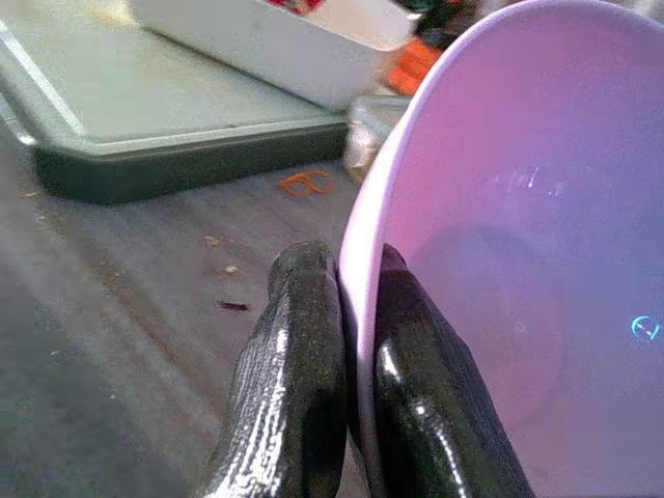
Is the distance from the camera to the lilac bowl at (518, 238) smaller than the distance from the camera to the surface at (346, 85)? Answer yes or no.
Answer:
Yes.
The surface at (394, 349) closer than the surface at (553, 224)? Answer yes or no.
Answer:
Yes.
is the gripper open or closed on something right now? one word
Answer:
Closed
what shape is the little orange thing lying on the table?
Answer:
Looped, like a pair of rings
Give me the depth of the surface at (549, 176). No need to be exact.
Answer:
Depth: 14 centimetres.
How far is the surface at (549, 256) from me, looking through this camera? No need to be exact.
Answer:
Its depth is about 15 centimetres.
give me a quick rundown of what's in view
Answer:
Two black gripper fingers are pinching the rim of a purple bowl over a dirty grey surface. Behind them are a flat board or lid with a dark edge, a white tray and part of a clear container. There's a small orange loop-shaped item and some crumbs on the surface, plus blurry red and orange things at the top.
